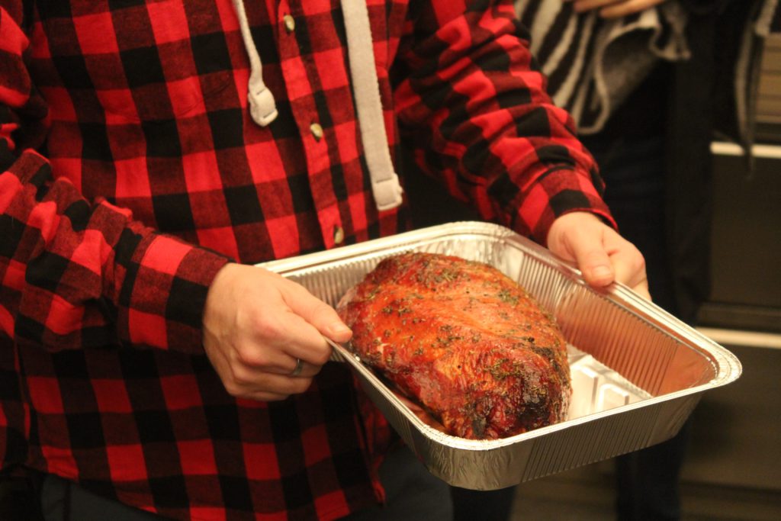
What size is the disposable baking tray near (600,347) along its longest edge?
Options: 13 in | 3 in | 6 in
13 in
What's the distance from my viewpoint to the disposable baking tray near (600,347)?
Options: 51 in | 35 in
35 in
